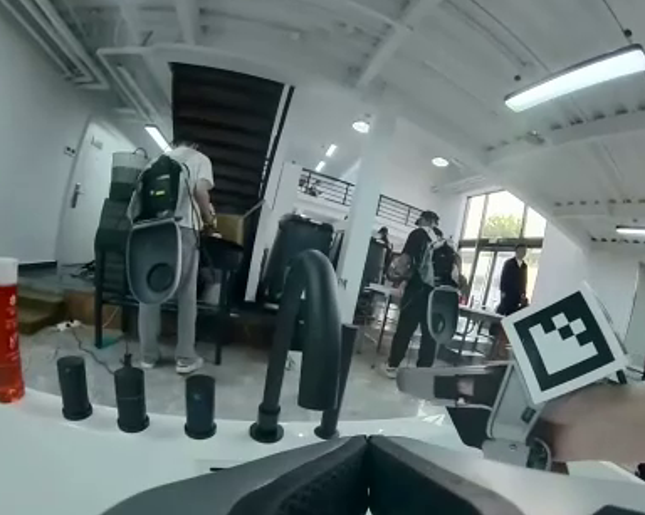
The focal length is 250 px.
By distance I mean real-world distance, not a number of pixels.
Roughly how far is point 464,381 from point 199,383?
16.55 inches

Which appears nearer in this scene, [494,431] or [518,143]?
[494,431]

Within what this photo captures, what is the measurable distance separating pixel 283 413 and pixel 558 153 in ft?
14.751

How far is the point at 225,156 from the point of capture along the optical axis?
393.8cm

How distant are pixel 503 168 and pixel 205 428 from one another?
4703 millimetres

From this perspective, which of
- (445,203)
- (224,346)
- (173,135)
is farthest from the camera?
(445,203)

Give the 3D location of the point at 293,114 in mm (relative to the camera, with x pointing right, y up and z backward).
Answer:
(-438, 1964, -3436)

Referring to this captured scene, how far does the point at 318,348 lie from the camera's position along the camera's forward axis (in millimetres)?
203

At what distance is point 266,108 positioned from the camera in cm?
340.3

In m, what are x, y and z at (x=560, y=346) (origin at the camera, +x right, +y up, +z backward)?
(0.144, -0.048, -0.107)

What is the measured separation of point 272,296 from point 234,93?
107.47 inches

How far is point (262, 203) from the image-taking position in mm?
2758

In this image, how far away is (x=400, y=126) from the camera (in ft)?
10.789

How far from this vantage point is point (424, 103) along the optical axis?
296.2 cm

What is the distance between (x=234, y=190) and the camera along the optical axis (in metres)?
4.462

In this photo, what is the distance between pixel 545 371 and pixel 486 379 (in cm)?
4.9

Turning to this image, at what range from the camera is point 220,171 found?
414.5cm

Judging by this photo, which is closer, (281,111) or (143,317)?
(143,317)

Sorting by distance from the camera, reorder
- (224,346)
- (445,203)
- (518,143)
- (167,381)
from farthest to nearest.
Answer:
(445,203) > (518,143) > (224,346) > (167,381)

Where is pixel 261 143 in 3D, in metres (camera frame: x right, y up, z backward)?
(-0.930, 1.712, -3.806)

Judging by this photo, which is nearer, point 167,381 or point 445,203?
point 167,381

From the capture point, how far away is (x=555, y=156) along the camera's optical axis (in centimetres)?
272.2

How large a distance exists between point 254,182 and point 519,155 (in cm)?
404.3
